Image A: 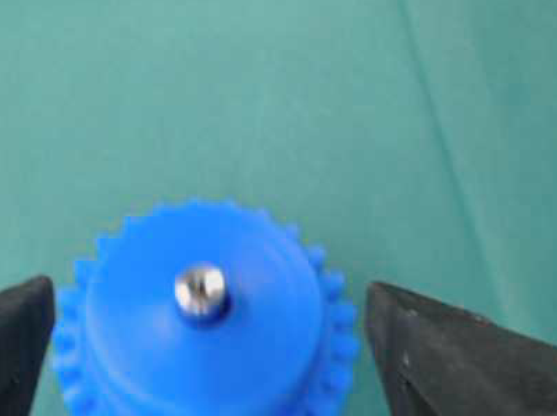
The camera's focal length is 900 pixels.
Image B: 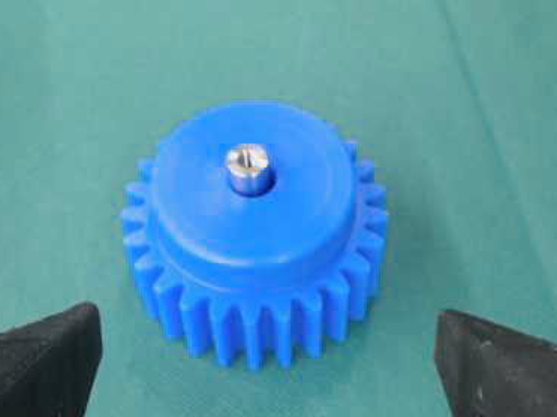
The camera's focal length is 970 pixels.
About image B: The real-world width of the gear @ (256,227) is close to 0.078 meters.
